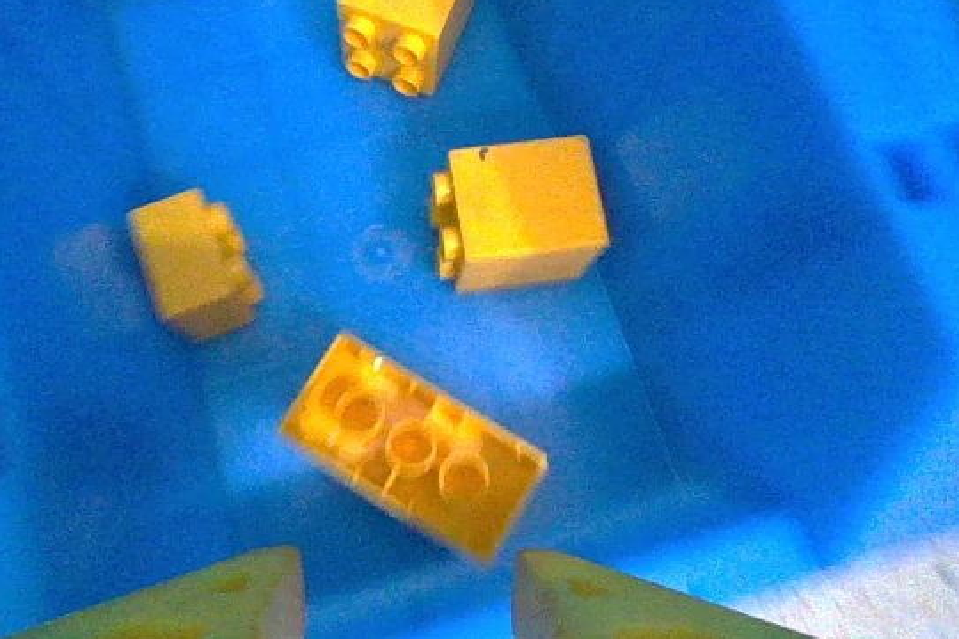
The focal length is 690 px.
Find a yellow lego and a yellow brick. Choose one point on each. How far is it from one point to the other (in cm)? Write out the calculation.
Yellow lego: at (515, 208), depth ≈ 18.2 cm
Yellow brick: at (418, 453), depth ≈ 18.0 cm
Offset across the image ≈ 6.9 cm
Depth offset = 18.2 − 18.0 = 0.2 cm
Straight-line distance = √(offset across the image² + depth offset²) = √(6.9² + 0.2²) = 6.9 cm
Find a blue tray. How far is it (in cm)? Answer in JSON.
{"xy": [741, 394], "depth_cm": 15.2}
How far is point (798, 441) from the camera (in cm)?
13.7
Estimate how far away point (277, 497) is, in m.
0.195
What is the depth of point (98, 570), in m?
0.119
